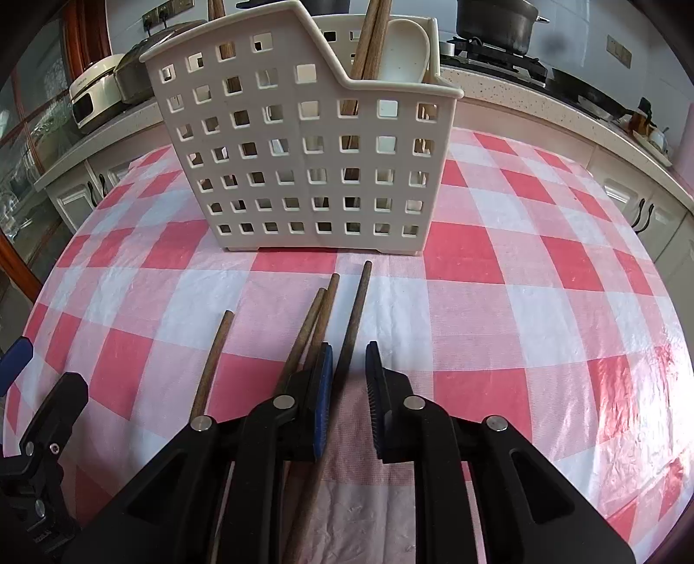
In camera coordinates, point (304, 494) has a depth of 4in.
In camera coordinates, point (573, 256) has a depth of 7in.
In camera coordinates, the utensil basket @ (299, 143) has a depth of 4in.
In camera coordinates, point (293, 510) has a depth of 3in.
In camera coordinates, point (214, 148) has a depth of 4in.
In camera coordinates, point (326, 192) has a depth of 5in.
